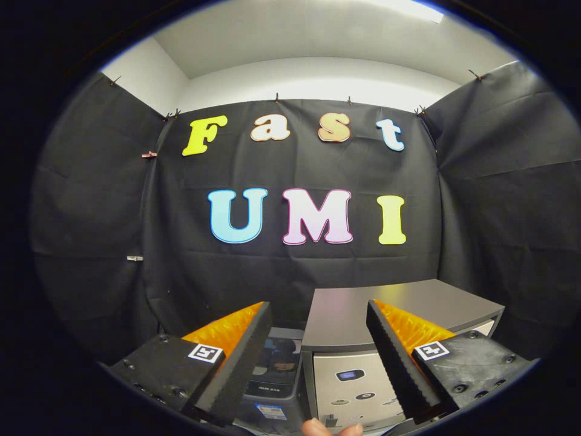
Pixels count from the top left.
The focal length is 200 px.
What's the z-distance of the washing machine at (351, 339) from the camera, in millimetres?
approximately 238 millimetres
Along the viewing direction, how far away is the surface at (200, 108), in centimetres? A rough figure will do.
approximately 120 centimetres
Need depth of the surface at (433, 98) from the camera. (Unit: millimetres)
approximately 1167 millimetres
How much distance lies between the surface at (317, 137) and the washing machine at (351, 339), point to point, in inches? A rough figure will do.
approximately 45 inches
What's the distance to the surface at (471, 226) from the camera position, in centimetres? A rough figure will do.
approximately 65 centimetres
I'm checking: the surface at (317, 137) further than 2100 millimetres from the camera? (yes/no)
no
